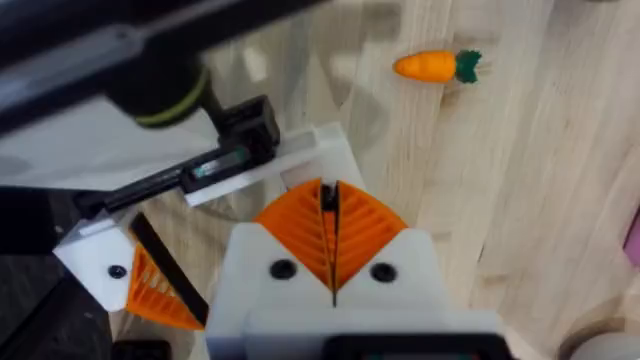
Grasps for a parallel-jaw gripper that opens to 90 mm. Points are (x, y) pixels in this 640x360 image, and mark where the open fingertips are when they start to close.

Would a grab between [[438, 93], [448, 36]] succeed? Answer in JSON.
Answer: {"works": true}

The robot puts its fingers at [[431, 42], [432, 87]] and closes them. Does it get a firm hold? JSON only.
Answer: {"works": true}

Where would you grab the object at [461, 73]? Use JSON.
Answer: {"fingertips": [[428, 91], [433, 38]]}

